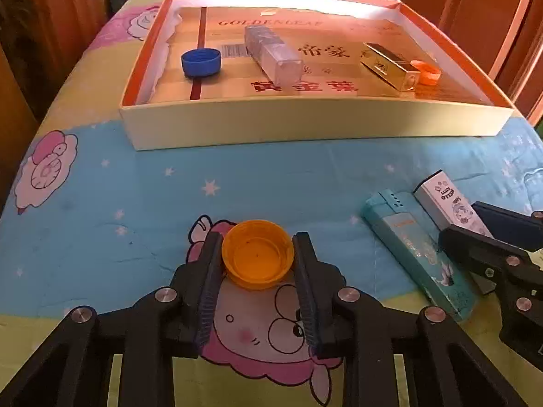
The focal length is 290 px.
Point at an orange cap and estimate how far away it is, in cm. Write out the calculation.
Pixel: (256, 249)
Opposite edges: (248, 221), (268, 288)
Size in pixels = √((268 - 248)² + (288 - 221)²) = 70 px
Physical size ≈ 2.9 cm
Depth = focal length · physical size / size in pixels = 290 · 2.9 / 70 = 12.0 cm
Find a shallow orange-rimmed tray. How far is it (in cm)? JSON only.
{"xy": [168, 109], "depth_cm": 13.7}
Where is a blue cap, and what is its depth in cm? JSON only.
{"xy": [201, 61], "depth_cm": 19.1}
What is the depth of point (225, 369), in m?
0.09
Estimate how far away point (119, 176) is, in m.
0.15
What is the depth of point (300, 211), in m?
0.14
